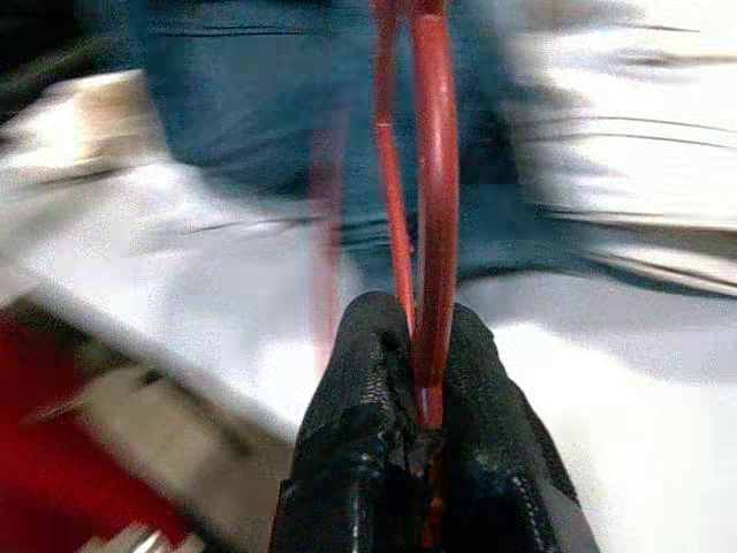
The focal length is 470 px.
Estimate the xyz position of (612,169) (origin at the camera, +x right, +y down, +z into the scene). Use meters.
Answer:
(0.082, -0.035, 0.157)

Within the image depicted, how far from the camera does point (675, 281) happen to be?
167mm

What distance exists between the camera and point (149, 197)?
302mm

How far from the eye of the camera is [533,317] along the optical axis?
0.18 metres

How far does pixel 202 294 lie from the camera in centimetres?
25.3

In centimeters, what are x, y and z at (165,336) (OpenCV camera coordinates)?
(-10.6, 3.2, 23.9)

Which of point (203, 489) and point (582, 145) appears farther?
point (203, 489)

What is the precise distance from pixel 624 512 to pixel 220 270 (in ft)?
0.71

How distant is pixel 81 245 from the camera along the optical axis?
0.33 meters

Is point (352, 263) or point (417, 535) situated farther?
point (352, 263)

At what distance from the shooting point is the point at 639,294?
0.568 feet

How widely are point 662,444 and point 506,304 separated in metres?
0.07

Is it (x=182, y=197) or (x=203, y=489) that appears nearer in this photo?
(x=182, y=197)

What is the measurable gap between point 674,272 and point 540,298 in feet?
0.15

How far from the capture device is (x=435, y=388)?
0.220ft

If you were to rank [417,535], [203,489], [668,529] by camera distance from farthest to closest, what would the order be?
[203,489] > [668,529] > [417,535]

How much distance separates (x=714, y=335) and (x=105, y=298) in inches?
11.85

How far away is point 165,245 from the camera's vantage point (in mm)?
297

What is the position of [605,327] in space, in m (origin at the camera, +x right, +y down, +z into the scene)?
(0.085, 0.020, 0.168)

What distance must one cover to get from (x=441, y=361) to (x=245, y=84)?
0.18 m

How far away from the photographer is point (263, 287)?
241mm

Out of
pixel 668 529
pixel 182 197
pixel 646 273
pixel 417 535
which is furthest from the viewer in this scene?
pixel 182 197

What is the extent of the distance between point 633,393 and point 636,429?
12 mm
